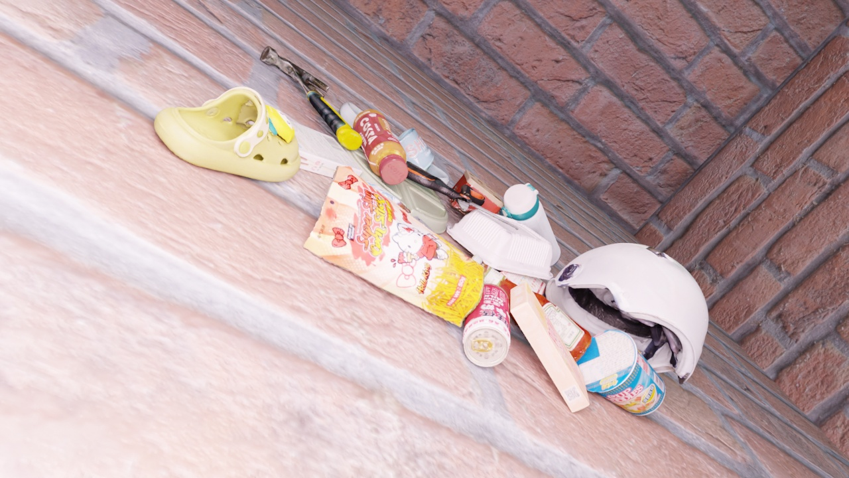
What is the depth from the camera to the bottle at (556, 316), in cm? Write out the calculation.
Edge pixels: (485, 264), (586, 350)
Actual size across the view ≈ 19.1 cm
Apparent size = √((586 − 485)² + (350 − 264)²) = 133 px
Focal length ≈ 610 px
Distance = focal length × actual size ÷ apparent size = 610 × 19.1 ÷ 133 = 87.6 cm
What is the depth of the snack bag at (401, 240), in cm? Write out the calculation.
Edge pixels: (321, 207), (482, 289)
Actual size across the view ≈ 20.6 cm
Apparent size = √((482 − 321)² + (289 − 207)²) = 181 px
Distance = focal length × actual size ÷ apparent size = 610 × 20.6 ÷ 181 = 69.4 cm
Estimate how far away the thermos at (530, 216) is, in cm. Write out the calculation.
Edge pixels: (504, 194), (560, 254)
Actual size across the view ≈ 15.7 cm
Apparent size = √((560 − 504)² + (254 − 194)²) = 82 px
Distance = focal length × actual size ÷ apparent size = 610 × 15.7 ÷ 82 = 116.8 cm
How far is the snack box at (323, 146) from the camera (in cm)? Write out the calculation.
Edge pixels: (293, 123), (361, 173)
Actual size across the view ≈ 11.6 cm
Apparent size = √((361 − 293)² + (173 − 123)²) = 84 px
Distance = focal length × actual size ÷ apparent size = 610 × 11.6 ÷ 84 = 84.2 cm
